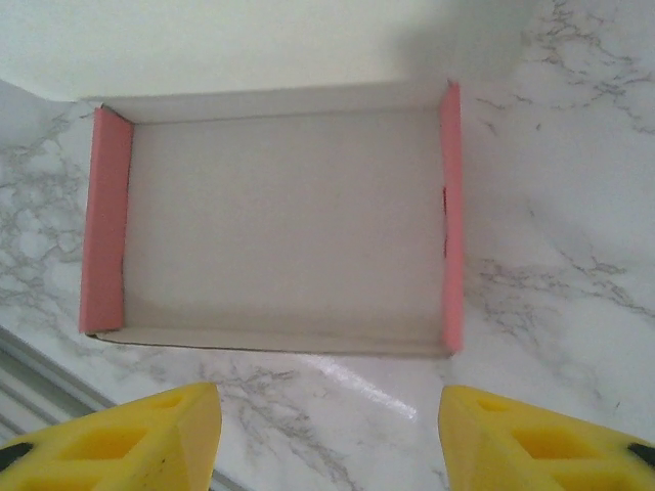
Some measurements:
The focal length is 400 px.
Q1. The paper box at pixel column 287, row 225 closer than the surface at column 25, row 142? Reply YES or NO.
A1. YES

